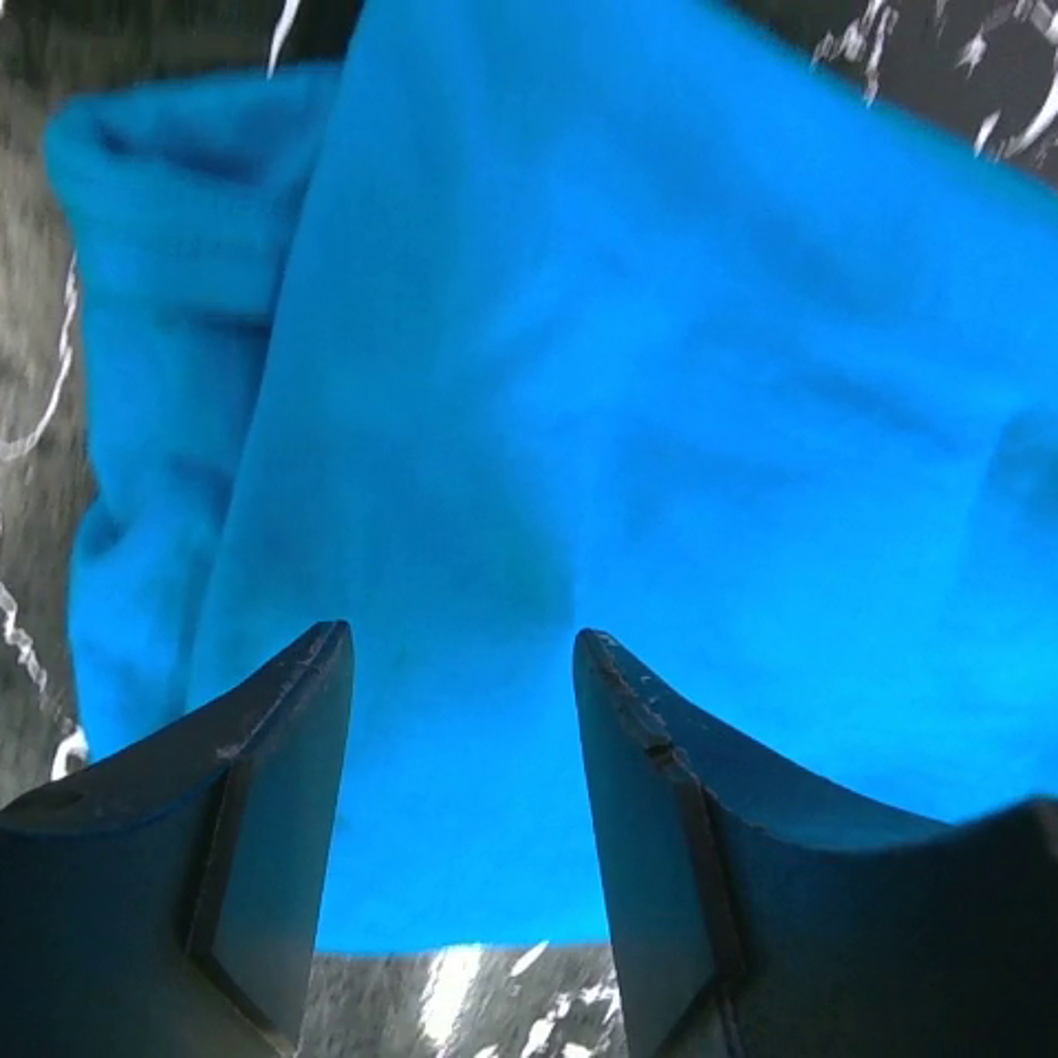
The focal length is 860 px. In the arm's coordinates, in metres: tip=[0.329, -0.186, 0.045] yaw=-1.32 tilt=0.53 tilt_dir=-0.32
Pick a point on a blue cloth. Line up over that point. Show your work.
Blue cloth: at (541, 320)
Spot straight below the gripper: (449, 626)
Gap right in the picture ≈ 0.016 m
Gap up in the picture ≈ 0.054 m
Picture right, in the arm's axes = (cos(yaw), sin(yaw)) = (cos(-1.32), sin(-1.32)) = (0.248, -0.969)
Picture up, in the arm's axes = (-sin(yaw), cos(yaw)) = (0.969, 0.248)
Move = gap right · picture right + gap up · picture up = 0.016 · (0.248, -0.969) + 0.054 · (0.969, 0.248) = (0.056, -0.002) m
Goal = tip + move = (0.329, -0.186) + (0.056, -0.002) = (0.385, -0.188) m
Distance to move = √(0.056² + (-0.002)²) = 0.056 m
Already lined up (within 0.02 m)? 0.056 ≥ 0.02, so no
